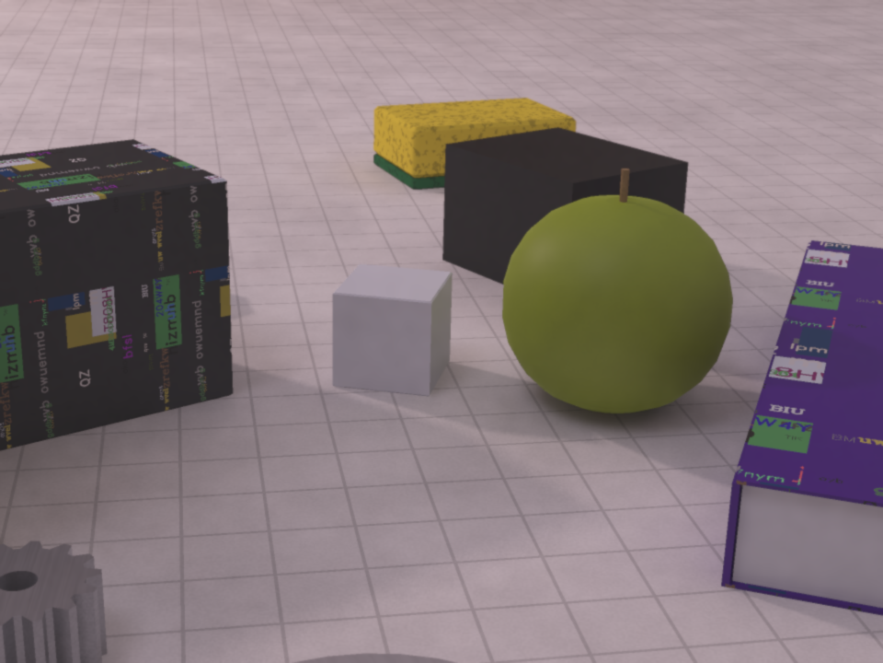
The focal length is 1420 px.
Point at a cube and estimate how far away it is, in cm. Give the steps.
Pixel: (392, 329)
Opposite edges: (385, 390), (396, 267)
Size in the image = sqrt((396 - 385)**2 + (390 - 267)**2) = 123 px
True size ~ 4.3 cm
Distance from the camera = focal length * true size / size in the image = 1420 * 4.3 / 123 = 49.6 cm
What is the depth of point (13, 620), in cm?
29.5
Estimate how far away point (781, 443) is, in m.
0.36
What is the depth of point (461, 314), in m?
0.54
